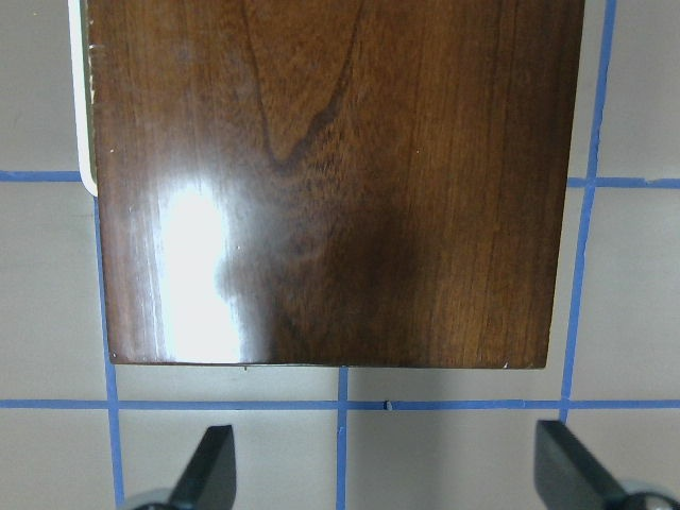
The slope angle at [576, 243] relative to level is 0 degrees.
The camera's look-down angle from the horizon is 80 degrees.
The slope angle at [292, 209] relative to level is 0 degrees.
